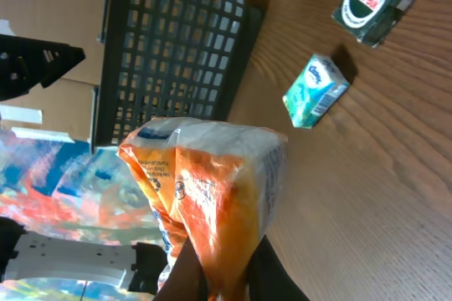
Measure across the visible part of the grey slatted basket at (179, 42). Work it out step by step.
True size ≈ 27.0 cm
Edges: (102, 75), (241, 75)
Apparent size = 241 - 102 = 139 px
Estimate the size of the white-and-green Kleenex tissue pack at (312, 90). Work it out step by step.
True size ≈ 7.4 cm
Edges: (290, 116), (335, 66)
Apparent size = √((335 - 290)² + (116 - 66)²) = 67 px
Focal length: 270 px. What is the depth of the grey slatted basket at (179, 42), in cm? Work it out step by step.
Depth = focal length × true size / apparent size = 270 × 27.0 / 139 = 52.4 cm
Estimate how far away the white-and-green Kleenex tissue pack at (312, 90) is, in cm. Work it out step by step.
Depth = focal length × true size / apparent size = 270 × 7.4 / 67 = 29.8 cm
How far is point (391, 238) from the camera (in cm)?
22.4
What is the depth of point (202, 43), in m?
0.51
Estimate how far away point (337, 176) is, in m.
0.29
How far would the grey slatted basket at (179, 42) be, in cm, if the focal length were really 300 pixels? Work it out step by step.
Depth = focal length × true size / apparent size = 300 × 27.0 / 139 = 58.3 cm
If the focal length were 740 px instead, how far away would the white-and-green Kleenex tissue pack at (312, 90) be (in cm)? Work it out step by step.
Depth = focal length × true size / apparent size = 740 × 7.4 / 67 = 81.7 cm
